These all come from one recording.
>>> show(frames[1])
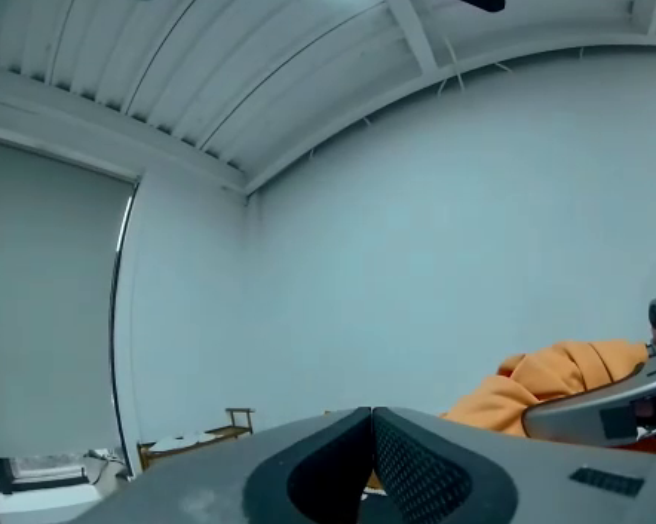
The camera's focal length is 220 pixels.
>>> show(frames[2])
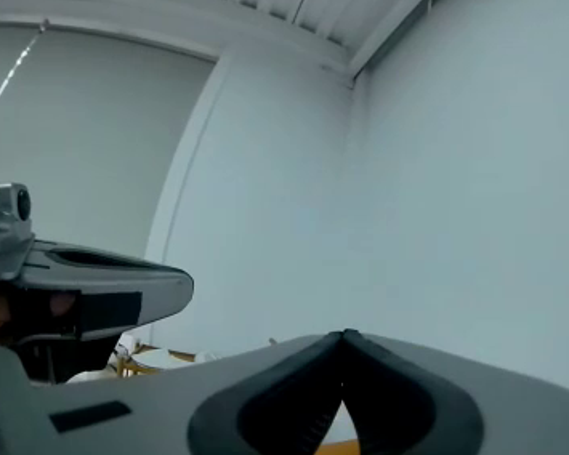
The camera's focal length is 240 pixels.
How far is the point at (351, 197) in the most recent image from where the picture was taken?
56.8 inches

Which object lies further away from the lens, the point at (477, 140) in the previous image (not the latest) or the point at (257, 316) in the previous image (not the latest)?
the point at (257, 316) in the previous image (not the latest)

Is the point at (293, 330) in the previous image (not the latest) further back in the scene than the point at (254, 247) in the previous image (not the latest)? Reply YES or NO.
NO

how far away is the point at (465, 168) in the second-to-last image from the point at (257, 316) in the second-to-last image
76.2 inches

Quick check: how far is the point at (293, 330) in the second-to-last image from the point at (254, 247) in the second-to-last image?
38.0 inches

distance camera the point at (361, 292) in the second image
44.8 inches

